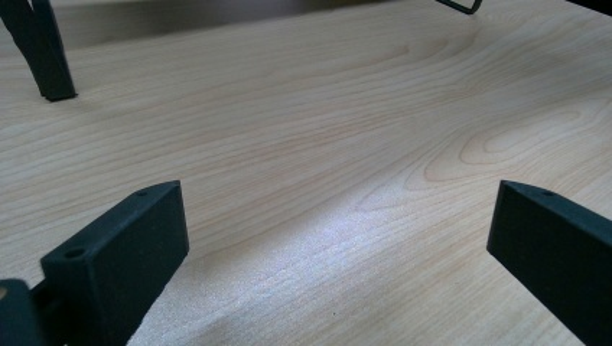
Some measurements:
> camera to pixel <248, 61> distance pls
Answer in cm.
33 centimeters
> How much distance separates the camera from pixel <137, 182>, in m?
0.20 meters
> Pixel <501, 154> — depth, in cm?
26 centimeters
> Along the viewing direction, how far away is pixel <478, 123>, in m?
0.29 meters
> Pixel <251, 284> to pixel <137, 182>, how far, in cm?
10 centimeters
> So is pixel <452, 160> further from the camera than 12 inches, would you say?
No
